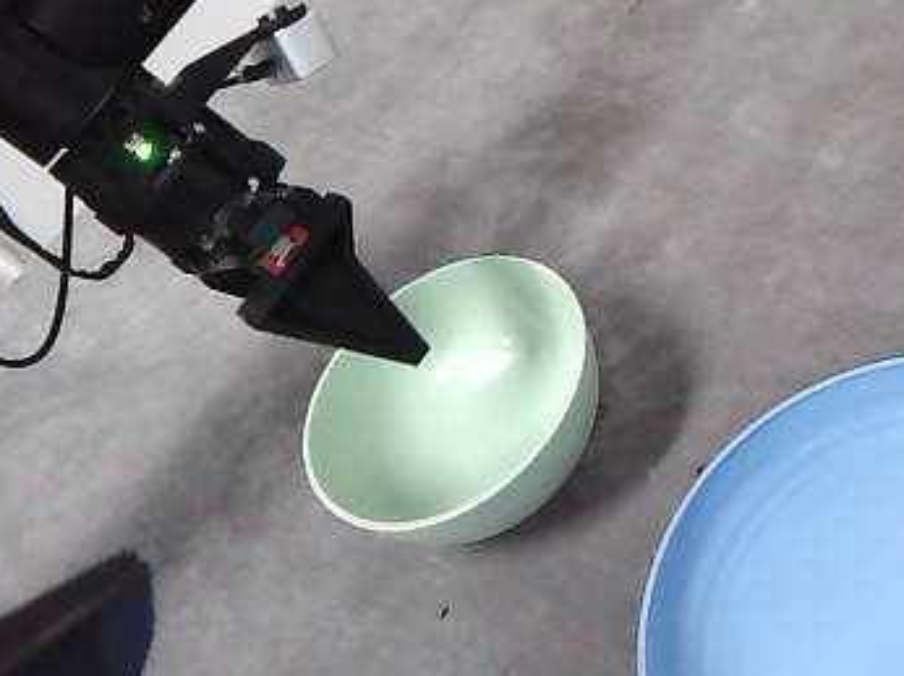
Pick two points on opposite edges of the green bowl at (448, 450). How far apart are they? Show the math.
Physical span ≈ 13.2 cm
Edge pixels: (348, 520), (573, 295)
Span in the image = √((573 − 348)² + (520 − 295)²) = 318 px
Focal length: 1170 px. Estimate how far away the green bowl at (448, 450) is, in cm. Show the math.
Depth = focal length × physical span / span in the image = 1170 × 13.2 / 318 = 48.6 cm
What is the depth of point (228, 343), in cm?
66.2
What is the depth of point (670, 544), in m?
0.421
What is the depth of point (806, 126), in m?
0.570
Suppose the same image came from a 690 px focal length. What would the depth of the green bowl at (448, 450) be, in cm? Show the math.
Depth = focal length × physical span / span in the image = 690 × 13.2 / 318 = 28.6 cm
